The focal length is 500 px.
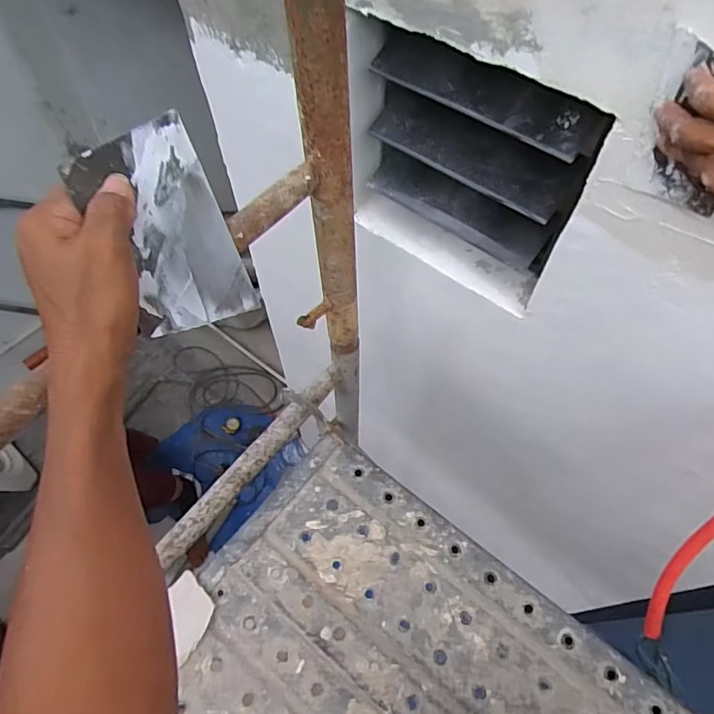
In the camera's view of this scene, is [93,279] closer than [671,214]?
Yes

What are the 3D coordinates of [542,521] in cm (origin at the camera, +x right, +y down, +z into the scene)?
(52.8, 46.7, 143.7)

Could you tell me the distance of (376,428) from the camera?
148.5 centimetres

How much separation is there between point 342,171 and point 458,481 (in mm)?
1250

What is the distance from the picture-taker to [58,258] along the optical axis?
0.923 feet

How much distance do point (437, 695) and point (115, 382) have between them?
0.489 m

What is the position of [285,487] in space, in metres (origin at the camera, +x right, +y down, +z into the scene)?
(-0.095, 0.172, 0.666)

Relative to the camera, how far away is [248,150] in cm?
105.0

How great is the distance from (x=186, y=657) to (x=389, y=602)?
9.37 inches

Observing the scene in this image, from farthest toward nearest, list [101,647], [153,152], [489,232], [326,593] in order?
1. [489,232]
2. [326,593]
3. [153,152]
4. [101,647]

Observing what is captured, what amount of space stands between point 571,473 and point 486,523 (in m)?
0.399

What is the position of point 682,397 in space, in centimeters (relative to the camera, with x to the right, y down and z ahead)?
(45.7, 5.7, 70.9)

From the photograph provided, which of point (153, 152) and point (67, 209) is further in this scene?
point (153, 152)

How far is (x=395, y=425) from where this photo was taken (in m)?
1.457

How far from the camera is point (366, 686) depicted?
552 millimetres

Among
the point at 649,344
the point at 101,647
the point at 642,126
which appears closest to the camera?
the point at 101,647

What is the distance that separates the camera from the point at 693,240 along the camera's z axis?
0.521 metres

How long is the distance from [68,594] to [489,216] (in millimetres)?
689

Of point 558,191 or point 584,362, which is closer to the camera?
point 558,191

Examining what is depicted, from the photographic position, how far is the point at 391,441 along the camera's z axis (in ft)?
4.960

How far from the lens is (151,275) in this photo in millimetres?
345

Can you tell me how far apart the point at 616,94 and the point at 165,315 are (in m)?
0.453

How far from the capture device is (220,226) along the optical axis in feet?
1.274
